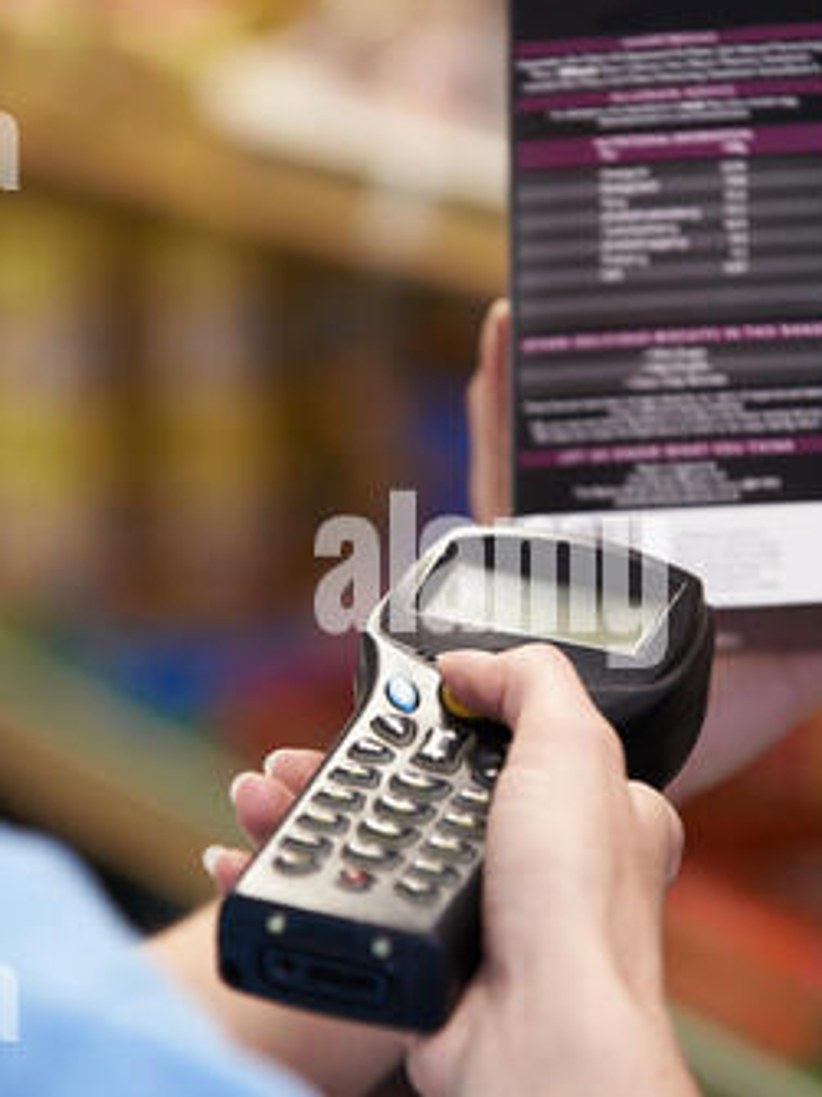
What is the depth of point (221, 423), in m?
1.997
